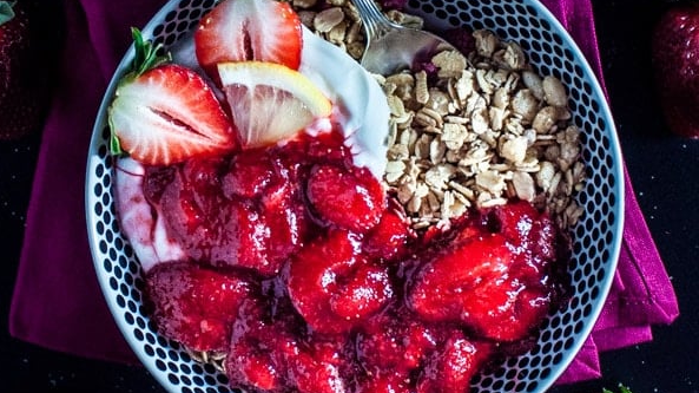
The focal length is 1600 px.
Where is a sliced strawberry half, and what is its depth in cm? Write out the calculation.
Position in the image: (165, 112)
Edge pixels: (124, 78), (221, 154)
Apparent span = √((221 − 124)² + (154 − 78)²) = 123 px
Real span ≈ 3.4 cm
Depth = focal length × real span / apparent span = 1600 × 3.4 / 123 = 44.2 cm
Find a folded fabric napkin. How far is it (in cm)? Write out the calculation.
Position in the image: (81, 92)
Edge pixels: (38, 161), (627, 175)
Apparent span = √((627 − 38)² + (175 − 161)²) = 589 px
Real span ≈ 17.8 cm
Depth = focal length × real span / apparent span = 1600 × 17.8 / 589 = 48.4 cm
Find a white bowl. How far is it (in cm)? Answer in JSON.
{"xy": [448, 5], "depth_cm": 47.4}
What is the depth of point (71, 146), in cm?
48.4
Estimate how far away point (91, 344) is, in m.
0.489
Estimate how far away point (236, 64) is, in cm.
43.8
